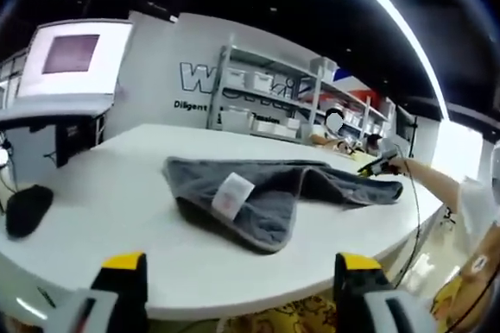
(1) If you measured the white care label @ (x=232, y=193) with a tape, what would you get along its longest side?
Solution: roughly 0.045m
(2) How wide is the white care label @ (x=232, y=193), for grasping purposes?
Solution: roughly 0.031m
